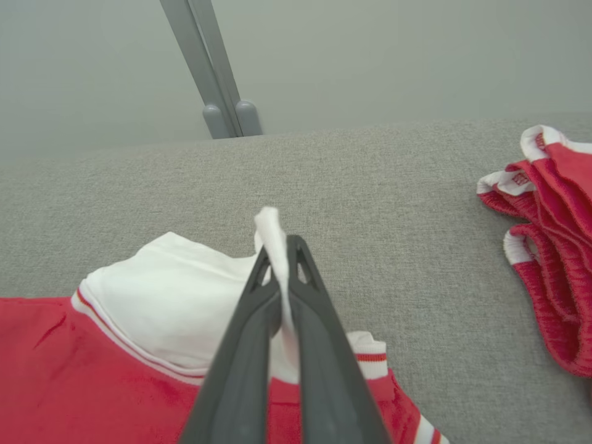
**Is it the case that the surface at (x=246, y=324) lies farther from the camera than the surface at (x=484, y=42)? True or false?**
False

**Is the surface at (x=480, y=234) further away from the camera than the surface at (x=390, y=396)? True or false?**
True

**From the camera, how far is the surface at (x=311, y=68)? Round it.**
50 centimetres from the camera.

